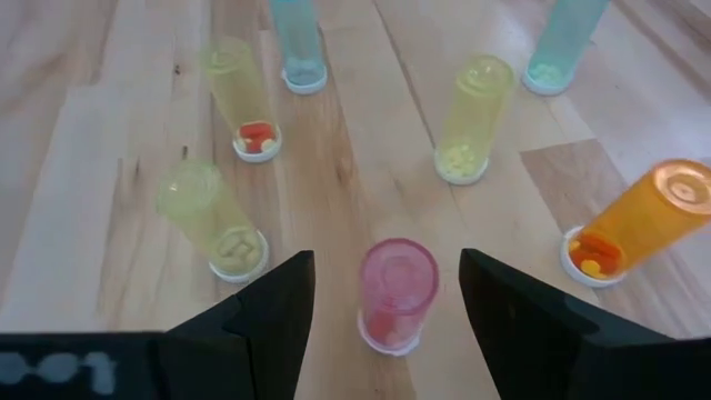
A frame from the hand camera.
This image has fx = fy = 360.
Query: The gripper needs to line up with the pink bottle at (x=398, y=270); what side-to-side move does that take, in mm? Tell me briefly.
Result: For the pink bottle at (x=398, y=270): 1 millimetre to the right.
Query: how much sideways and how much vertical for the gripper to target the small orange translucent pill bottle at (x=660, y=210)
[mm] Tell me briefly.
Result: Roughly 86 millimetres to the right and 14 millimetres up.
Query: How does the arm need to move the fingertips, in the gripper frame, to reach the pale yellow pill bottle at (x=484, y=78), in mm? Answer in a sentence.
Result: That's 40 millimetres to the right, 53 millimetres up and 53 millimetres forward.
Query: What advance is still needed to bring the fingertips level with the small orange translucent pill bottle at (x=660, y=210), in mm? Answer in a sentence.
Result: It's 10 millimetres.
